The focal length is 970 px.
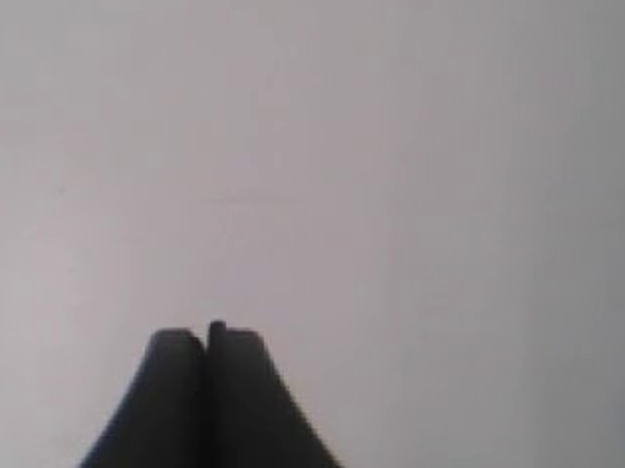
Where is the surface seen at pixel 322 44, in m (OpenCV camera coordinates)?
(0.004, -0.069, 0.353)

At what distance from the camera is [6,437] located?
322 mm

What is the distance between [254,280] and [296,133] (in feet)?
0.178

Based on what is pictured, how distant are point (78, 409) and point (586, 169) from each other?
0.610 feet

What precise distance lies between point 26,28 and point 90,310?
113mm

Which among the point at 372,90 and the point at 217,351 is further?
the point at 372,90

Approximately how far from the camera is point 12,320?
33.1cm

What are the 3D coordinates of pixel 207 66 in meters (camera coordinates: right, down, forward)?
(-0.038, -0.061, 0.352)

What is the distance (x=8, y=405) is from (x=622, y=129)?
224mm

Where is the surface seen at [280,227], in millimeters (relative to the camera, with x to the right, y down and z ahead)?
(-11, -2, 337)

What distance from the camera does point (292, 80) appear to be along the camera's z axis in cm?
35.0

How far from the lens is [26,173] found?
1.127ft

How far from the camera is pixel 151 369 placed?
0.343 ft

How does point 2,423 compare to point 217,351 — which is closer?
point 217,351

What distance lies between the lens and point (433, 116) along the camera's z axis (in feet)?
1.131

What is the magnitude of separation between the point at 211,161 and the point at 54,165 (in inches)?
2.26

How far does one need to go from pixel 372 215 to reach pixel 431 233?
20mm

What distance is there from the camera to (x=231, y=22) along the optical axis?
0.357m

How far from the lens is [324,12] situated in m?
0.356

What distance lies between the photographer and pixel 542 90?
13.61 inches
